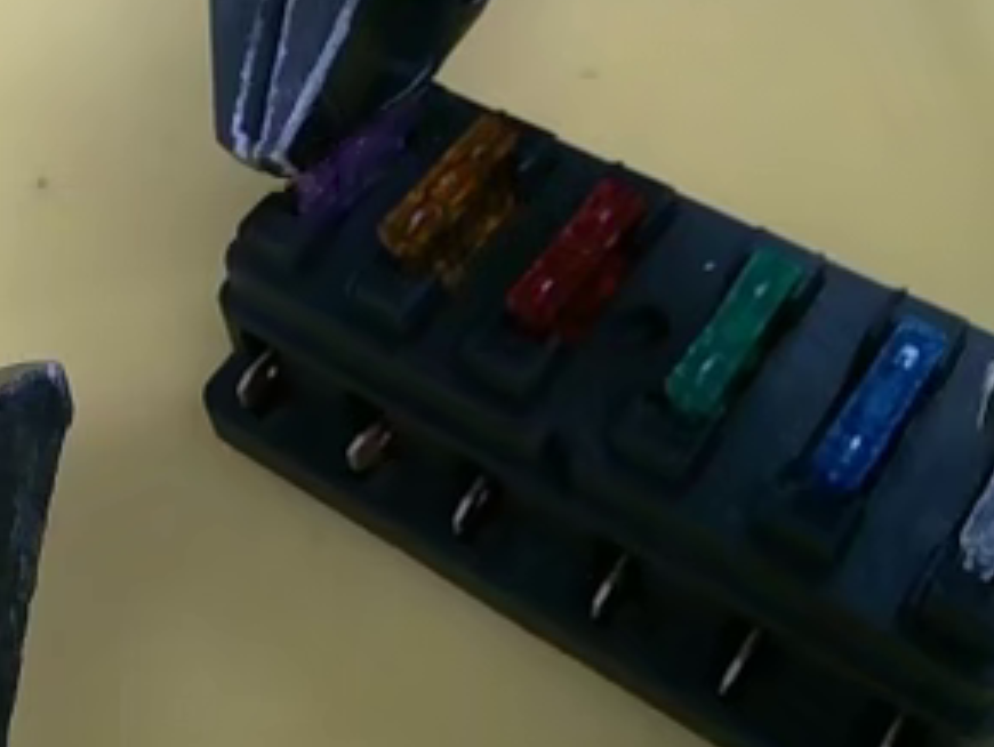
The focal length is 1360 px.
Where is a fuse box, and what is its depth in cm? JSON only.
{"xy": [694, 447], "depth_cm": 13.4}
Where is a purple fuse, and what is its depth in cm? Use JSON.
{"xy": [361, 162], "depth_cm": 15.6}
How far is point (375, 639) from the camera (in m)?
0.156
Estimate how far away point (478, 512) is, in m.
0.151
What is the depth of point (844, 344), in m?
0.140
